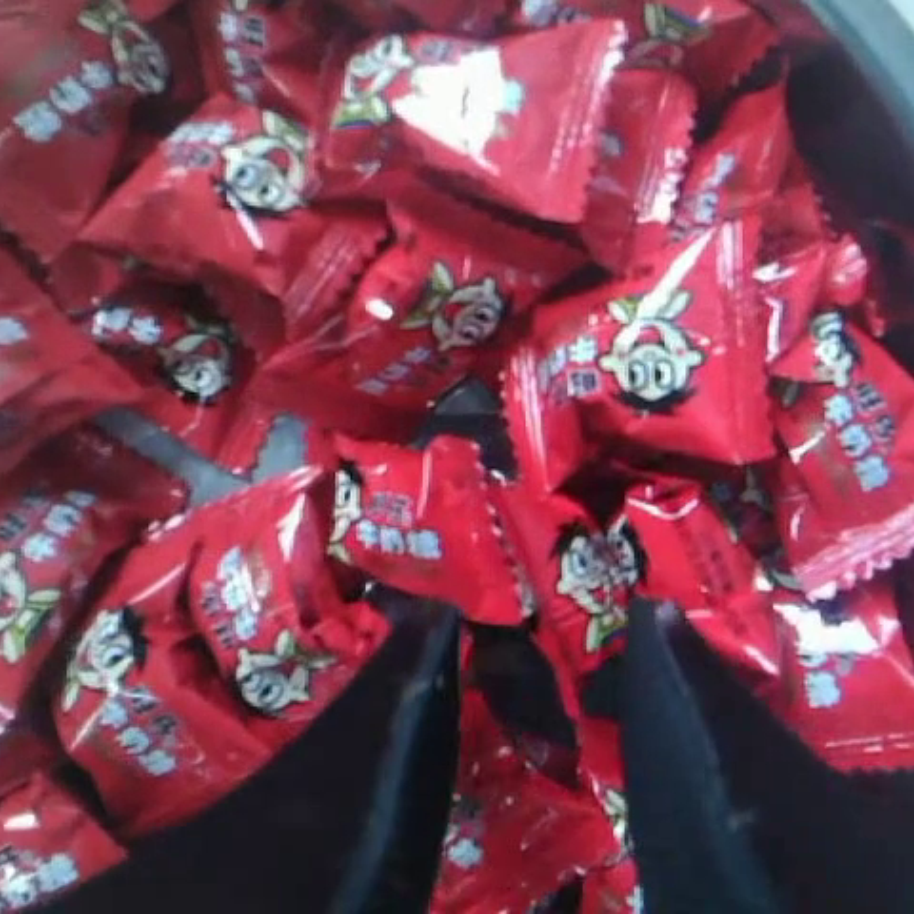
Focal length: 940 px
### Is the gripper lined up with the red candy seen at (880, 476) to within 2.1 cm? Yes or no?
No.

